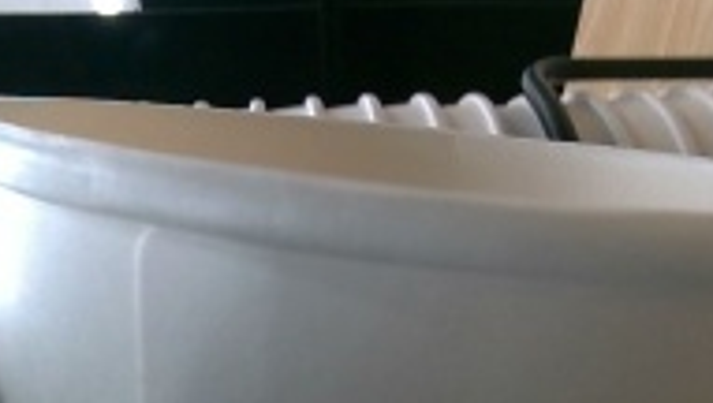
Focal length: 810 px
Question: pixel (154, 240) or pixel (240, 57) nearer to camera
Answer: pixel (154, 240)

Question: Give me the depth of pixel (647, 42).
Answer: 45.0 cm

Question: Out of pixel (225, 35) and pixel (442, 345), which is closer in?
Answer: pixel (442, 345)

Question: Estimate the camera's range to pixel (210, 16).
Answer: 144.1 cm

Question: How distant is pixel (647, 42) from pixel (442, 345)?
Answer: 43.9 cm

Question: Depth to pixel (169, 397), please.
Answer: 5.3 cm

